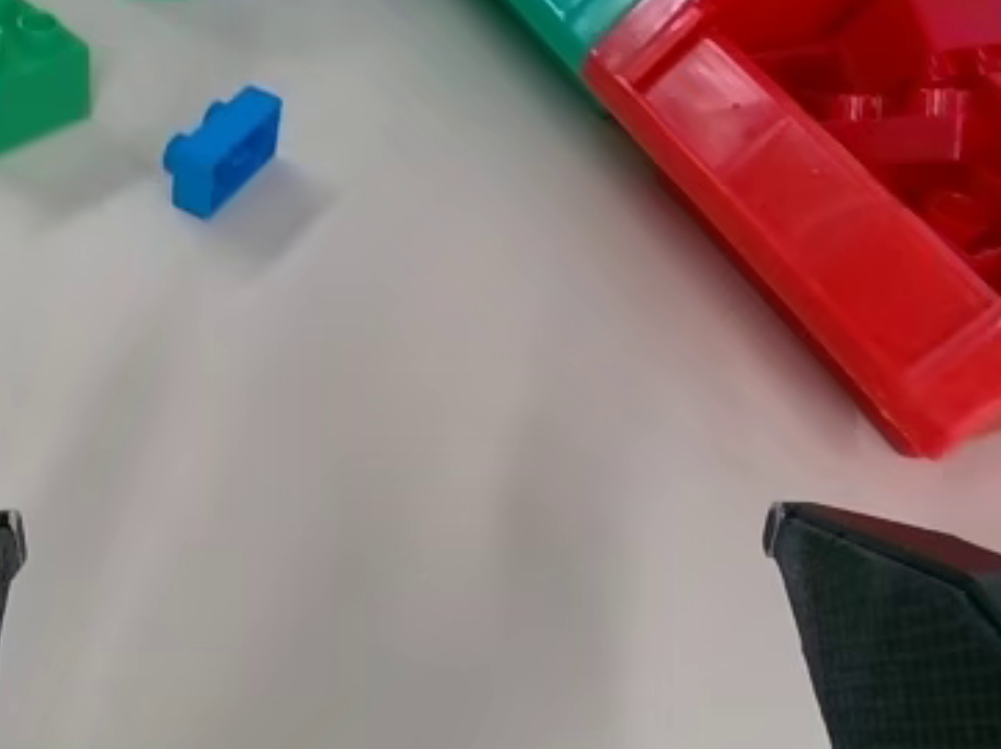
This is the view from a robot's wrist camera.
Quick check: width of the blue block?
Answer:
16 mm.
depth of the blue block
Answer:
232 mm.
